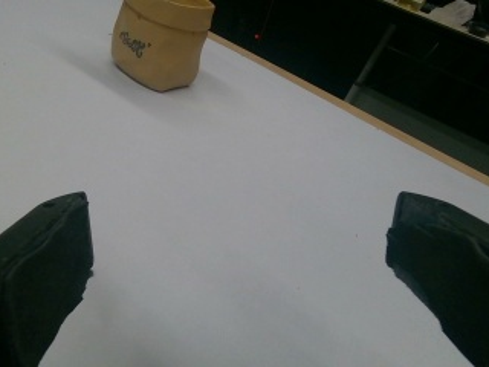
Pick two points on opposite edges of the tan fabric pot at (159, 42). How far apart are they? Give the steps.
Physical size ≈ 8.3 cm
Edges: (112, 45), (202, 45)
Size in pixels = 202 - 112 = 90 px
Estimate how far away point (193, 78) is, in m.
0.322
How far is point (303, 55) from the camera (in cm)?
168.7
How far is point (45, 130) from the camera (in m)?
0.218
